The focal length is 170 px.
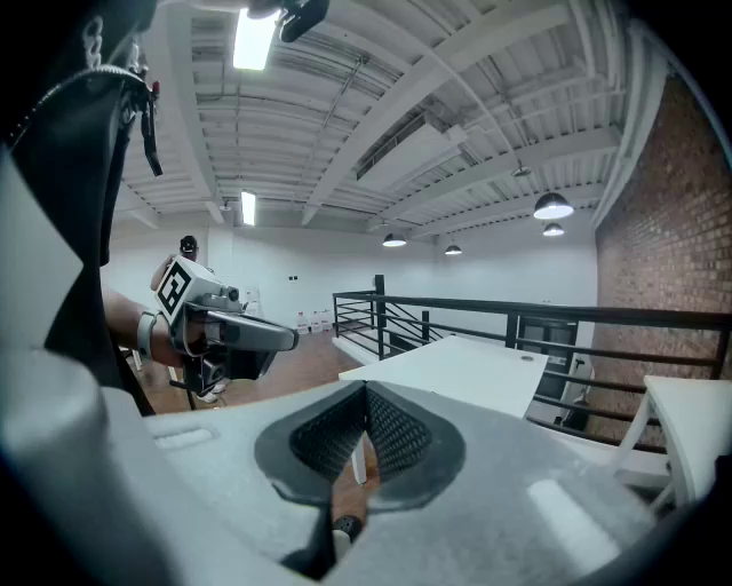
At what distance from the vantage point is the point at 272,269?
139.08 inches

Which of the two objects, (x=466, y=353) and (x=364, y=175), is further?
(x=364, y=175)

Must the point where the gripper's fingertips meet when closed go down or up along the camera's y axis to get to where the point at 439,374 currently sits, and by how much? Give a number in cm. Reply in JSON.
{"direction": "down", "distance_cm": 27.5}

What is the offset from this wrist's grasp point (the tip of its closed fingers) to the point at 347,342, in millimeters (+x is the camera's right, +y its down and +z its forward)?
(-340, 783, 2767)

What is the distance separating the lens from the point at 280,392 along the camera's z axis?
1643 millimetres

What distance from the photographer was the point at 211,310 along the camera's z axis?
0.539 feet

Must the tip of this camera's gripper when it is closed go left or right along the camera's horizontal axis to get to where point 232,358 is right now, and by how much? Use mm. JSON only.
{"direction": "left", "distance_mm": 165}

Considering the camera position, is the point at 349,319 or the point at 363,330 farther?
the point at 363,330

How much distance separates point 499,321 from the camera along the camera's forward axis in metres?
3.751

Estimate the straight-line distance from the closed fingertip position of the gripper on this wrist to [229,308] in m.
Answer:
0.219

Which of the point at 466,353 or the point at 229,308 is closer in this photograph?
the point at 229,308

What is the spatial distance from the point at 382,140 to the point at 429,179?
131.7 centimetres

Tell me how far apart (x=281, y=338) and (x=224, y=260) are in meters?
3.982

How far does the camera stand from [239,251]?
10.399 ft

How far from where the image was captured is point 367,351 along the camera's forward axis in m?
2.438

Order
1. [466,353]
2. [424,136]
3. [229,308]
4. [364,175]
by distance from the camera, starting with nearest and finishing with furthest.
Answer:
[229,308], [466,353], [424,136], [364,175]

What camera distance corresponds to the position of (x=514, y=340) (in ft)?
2.809

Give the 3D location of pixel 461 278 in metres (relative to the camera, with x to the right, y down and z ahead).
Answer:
(2.947, -0.476, 5.008)

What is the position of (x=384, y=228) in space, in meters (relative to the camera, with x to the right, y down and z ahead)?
(0.508, -1.911, 4.829)

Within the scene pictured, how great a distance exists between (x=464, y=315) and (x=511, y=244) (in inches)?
94.06

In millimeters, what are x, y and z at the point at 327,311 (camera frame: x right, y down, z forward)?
(-964, 438, 4110)

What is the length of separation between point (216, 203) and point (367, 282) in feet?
12.171

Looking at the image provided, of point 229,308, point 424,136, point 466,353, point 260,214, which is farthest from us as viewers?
point 260,214

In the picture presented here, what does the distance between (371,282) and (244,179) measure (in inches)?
141.53

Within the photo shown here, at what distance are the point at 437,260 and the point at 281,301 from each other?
194.41 inches

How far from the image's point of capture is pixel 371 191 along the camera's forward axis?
3.020 meters

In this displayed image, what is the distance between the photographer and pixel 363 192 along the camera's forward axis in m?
3.040
